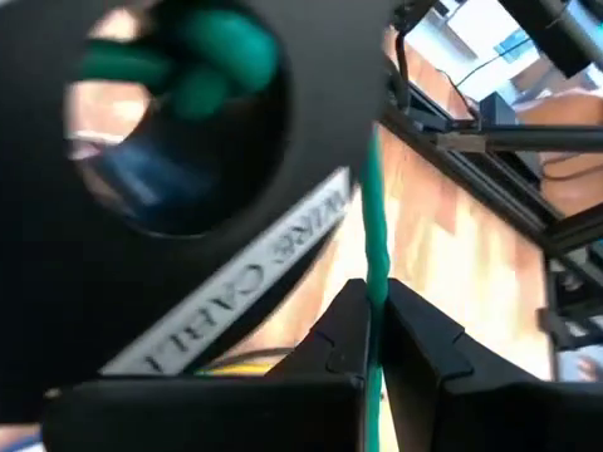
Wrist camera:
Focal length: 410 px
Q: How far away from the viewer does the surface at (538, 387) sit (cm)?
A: Relative to the camera, the surface at (538, 387) sits at a depth of 3.3 cm.
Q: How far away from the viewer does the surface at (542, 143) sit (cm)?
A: Relative to the camera, the surface at (542, 143) sits at a depth of 38.5 cm.
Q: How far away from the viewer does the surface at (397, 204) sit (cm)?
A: Relative to the camera, the surface at (397, 204) sits at a depth of 39.3 cm.
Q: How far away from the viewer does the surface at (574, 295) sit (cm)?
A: Relative to the camera, the surface at (574, 295) sits at a depth of 54.2 cm.
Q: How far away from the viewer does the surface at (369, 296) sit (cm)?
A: Relative to the camera, the surface at (369, 296) sits at a depth of 8.9 cm.
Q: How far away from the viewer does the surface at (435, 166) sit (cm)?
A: Relative to the camera, the surface at (435, 166) sits at a depth of 45.4 cm.
